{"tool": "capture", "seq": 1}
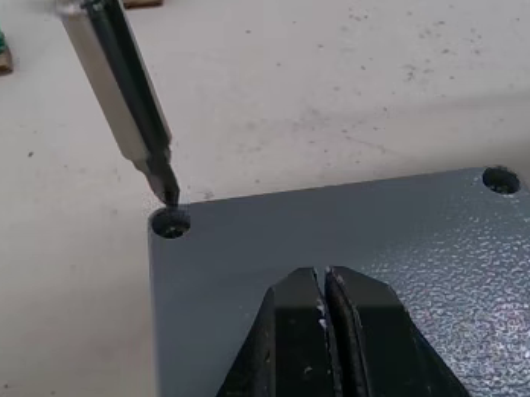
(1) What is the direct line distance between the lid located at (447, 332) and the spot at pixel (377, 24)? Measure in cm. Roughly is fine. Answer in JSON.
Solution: {"estimate_cm": 20}
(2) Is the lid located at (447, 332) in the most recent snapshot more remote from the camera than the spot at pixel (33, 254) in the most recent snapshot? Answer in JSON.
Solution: {"estimate": false}
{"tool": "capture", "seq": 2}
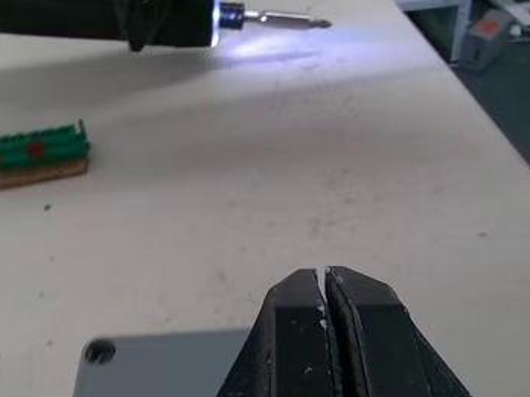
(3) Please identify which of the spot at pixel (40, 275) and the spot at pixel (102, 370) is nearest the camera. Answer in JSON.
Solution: {"estimate": "spot at pixel (102, 370)"}
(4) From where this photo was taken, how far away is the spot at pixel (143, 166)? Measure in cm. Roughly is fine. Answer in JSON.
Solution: {"estimate_cm": 30}
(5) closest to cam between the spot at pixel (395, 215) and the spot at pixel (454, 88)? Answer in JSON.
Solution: {"estimate": "spot at pixel (395, 215)"}
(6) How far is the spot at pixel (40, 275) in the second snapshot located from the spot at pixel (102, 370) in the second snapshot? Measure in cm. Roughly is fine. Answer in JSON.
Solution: {"estimate_cm": 11}
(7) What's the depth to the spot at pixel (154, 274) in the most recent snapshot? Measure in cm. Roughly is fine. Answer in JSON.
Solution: {"estimate_cm": 24}
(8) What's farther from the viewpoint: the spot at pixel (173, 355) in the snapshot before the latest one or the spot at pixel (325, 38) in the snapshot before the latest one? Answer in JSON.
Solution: {"estimate": "spot at pixel (325, 38) in the snapshot before the latest one"}
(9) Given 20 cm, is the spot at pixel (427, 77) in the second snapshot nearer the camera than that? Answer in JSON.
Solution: {"estimate": false}
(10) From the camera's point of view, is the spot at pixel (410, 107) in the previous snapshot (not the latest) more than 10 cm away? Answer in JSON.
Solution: {"estimate": true}
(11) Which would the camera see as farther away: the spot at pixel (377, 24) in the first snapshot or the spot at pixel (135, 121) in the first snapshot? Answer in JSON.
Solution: {"estimate": "spot at pixel (377, 24) in the first snapshot"}
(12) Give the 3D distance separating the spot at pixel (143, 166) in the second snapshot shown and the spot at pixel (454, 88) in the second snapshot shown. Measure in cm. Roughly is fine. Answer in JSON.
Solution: {"estimate_cm": 17}
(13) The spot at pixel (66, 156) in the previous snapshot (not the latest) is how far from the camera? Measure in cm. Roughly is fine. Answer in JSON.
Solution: {"estimate_cm": 21}
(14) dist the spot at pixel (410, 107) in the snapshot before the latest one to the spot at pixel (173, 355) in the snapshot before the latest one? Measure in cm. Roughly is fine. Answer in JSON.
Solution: {"estimate_cm": 17}
